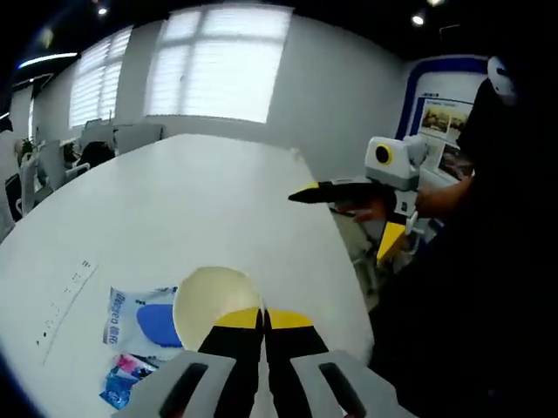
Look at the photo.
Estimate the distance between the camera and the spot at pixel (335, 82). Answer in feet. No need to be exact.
5 feet or so.

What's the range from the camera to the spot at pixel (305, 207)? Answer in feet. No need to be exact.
Roughly 2 feet.

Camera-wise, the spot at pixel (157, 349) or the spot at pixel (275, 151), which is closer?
Pretty sure it's the spot at pixel (157, 349).

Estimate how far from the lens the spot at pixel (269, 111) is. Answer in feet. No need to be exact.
Its depth is about 6 feet.

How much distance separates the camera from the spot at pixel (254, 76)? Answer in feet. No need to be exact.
It's roughly 5 feet from the lens.

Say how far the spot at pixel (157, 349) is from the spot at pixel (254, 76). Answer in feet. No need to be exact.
8 feet

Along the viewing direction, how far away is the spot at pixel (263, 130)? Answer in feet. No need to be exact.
6 feet from the camera.

